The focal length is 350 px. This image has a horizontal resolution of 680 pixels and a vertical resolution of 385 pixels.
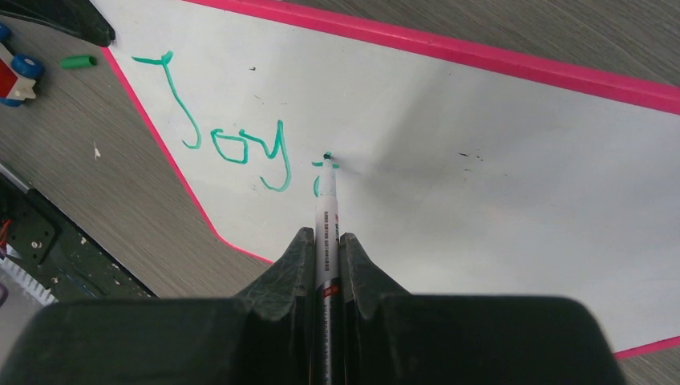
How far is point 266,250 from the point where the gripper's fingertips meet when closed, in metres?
0.210

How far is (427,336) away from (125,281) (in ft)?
1.647

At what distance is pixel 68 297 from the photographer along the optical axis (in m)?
0.461

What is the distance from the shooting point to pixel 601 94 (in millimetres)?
108

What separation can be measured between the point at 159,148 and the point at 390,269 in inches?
12.14

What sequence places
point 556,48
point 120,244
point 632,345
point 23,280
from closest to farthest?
1. point 632,345
2. point 556,48
3. point 120,244
4. point 23,280

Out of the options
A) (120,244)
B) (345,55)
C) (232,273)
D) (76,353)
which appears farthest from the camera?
(120,244)

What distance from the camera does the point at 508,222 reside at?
172 millimetres

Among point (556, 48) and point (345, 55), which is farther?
point (556, 48)

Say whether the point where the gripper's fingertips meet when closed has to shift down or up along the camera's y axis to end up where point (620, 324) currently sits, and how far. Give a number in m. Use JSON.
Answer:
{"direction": "down", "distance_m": 0.058}

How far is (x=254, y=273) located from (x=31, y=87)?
1.173 feet

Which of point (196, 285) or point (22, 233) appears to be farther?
point (22, 233)

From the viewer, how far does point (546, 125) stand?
0.123m

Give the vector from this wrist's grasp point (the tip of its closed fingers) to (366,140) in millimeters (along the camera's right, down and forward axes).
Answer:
(17, -45, 15)

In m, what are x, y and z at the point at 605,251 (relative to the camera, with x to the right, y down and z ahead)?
(0.127, 0.026, 0.161)

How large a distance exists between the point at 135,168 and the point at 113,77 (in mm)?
109

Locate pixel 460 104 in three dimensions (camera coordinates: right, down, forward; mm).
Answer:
(47, -34, 129)

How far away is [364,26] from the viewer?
120 mm

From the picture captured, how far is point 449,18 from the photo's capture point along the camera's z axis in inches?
12.45

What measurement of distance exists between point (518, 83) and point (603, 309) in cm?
16.1

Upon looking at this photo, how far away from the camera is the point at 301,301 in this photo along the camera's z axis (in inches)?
3.29

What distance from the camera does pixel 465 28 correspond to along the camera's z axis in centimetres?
31.4

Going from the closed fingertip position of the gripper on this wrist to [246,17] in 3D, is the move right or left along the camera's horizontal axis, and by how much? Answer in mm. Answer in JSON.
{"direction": "left", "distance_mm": 32}

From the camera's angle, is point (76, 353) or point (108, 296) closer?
point (76, 353)

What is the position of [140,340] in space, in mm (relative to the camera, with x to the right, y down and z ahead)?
(-19, 14, 33)

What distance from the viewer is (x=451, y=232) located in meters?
0.198
